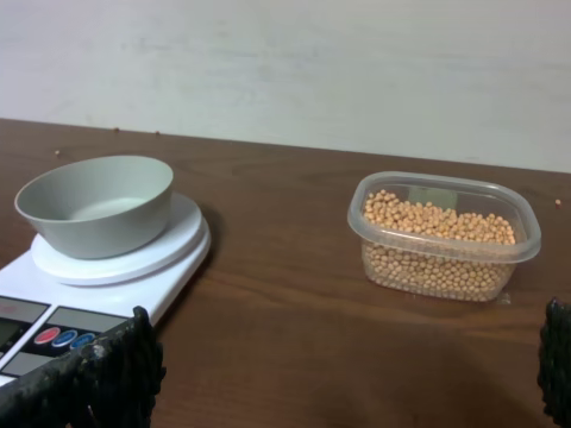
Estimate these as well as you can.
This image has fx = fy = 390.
Please find the distance between the bowl at column 96, row 203 and the gripper's fingertips. Answer in a sentence.
It measures 14.4 inches.
Do you know how far the fingertips are from the white scale at column 56, row 297? Tell me briefly.
Looks like 11.8 inches.
